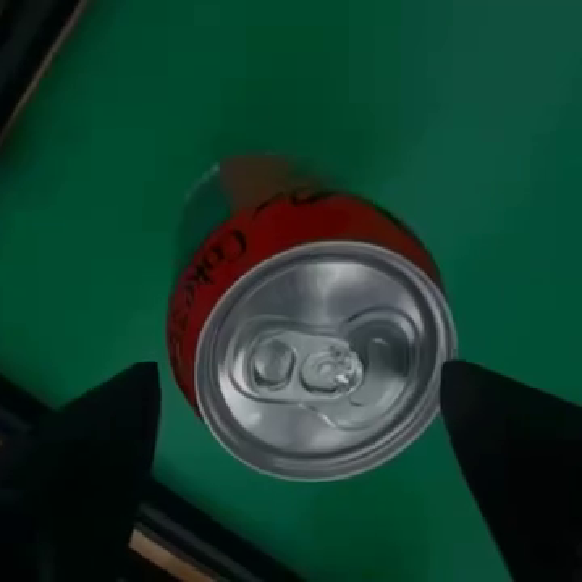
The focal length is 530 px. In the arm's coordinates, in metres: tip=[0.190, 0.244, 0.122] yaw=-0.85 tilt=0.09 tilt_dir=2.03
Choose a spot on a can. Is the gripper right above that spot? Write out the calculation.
Can: pixel (312, 341)
Going straight down, the gripper lands at: (298, 372)
Gap right in the picture ≈ 0.003 m
Gap up in the picture ≈ 0.007 m
Picture right, in the arm's axes = (cos(yaw), sin(yaw)) = (cos(-0.85), sin(-0.85)) = (0.660, -0.751)
Picture up, in the arm's axes = (-sin(yaw), cos(yaw)) = (0.751, 0.660)
Move = gap right · picture right + gap up · picture up = 0.003 · (0.660, -0.751) + 0.007 · (0.751, 0.660) = (0.007, 0.002) m
Target = tip + move = (0.190, 0.244) + (0.007, 0.002) = (0.197, 0.246) m
Distance to move = √(0.007² + 0.002²) = 0.007 m
Lined up (within 0.02 m)? 0.007 < 0.02, so yes
